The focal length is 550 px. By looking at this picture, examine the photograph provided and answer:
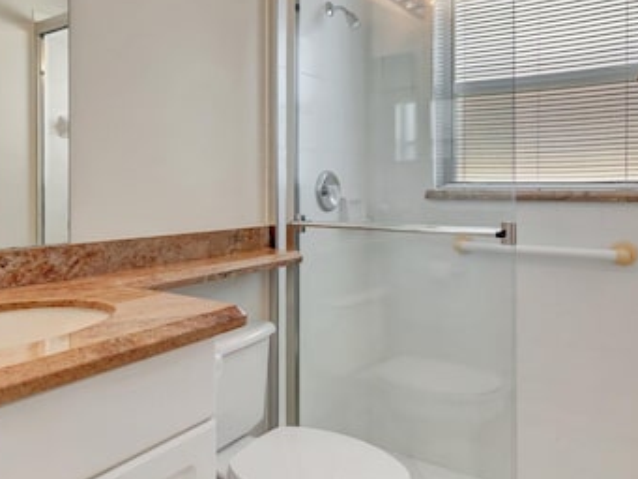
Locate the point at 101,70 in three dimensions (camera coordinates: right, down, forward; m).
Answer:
(-0.55, -0.43, 1.38)

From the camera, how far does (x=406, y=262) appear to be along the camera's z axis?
1947 millimetres

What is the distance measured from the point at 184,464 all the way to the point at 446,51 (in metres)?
1.47

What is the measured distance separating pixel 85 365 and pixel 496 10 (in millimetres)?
1699

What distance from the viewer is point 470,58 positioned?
5.99 feet

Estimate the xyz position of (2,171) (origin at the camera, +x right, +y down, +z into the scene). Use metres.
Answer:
(-0.69, -0.15, 1.21)

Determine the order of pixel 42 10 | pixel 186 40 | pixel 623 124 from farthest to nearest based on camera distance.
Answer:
pixel 623 124 → pixel 186 40 → pixel 42 10

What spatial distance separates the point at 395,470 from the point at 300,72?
4.27ft

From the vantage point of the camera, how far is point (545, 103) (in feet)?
6.66

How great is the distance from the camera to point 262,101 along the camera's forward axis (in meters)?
1.89

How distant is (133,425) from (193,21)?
1.21m

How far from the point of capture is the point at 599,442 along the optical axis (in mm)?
2009

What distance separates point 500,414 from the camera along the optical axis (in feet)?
6.11

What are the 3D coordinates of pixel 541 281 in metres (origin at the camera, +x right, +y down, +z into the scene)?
(0.84, 0.15, 2.07)

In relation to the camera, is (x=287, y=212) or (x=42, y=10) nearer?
(x=42, y=10)

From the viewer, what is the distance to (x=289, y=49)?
75.1 inches

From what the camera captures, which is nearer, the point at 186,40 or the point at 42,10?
the point at 42,10

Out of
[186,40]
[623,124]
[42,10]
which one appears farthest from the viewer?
[623,124]

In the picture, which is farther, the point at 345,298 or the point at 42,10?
the point at 345,298

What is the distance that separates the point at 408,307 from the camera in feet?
6.48

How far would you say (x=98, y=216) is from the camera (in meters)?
1.39

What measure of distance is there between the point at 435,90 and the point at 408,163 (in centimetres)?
26

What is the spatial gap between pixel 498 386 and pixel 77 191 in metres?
1.44
